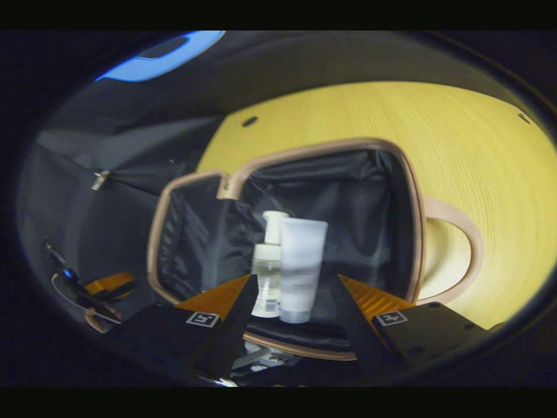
Query: Tell me the distance between the surface at column 163, row 310 and the yellow table located at column 382, row 116.
Result: 0.458 m.
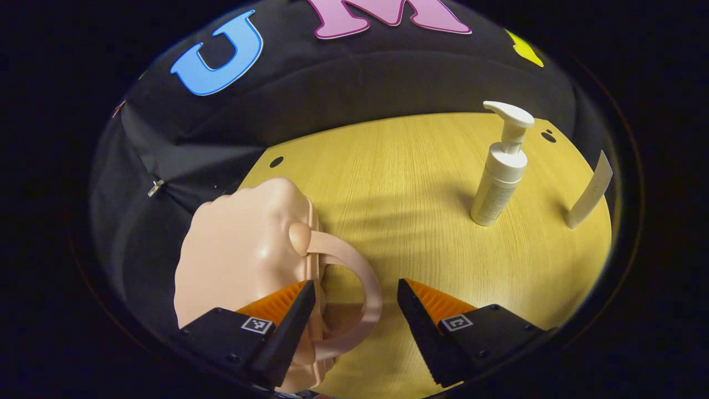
Query: Tell me the distance between the surface at column 304, row 128 and the pale wooden table located at column 399, row 183.
Result: 0.407 m.
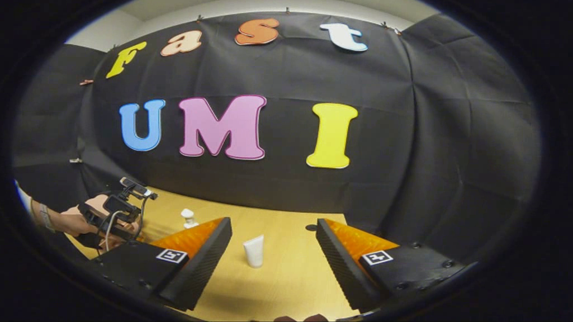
Query: Tell me the distance between the white tube located at column 253, row 251 and the surface at column 333, row 62.
Result: 0.722 m.
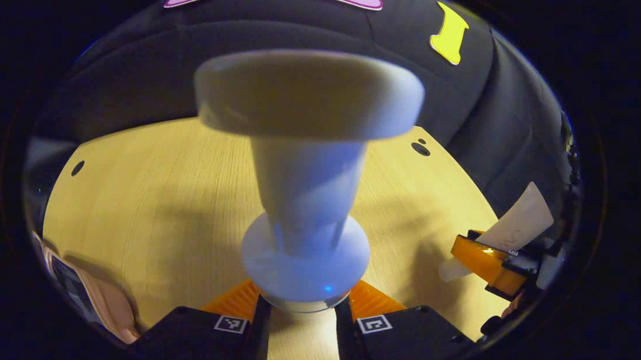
Query: Tell me the distance between the surface at column 439, row 75 and the wooden table located at column 164, row 198.
Result: 0.662 m.
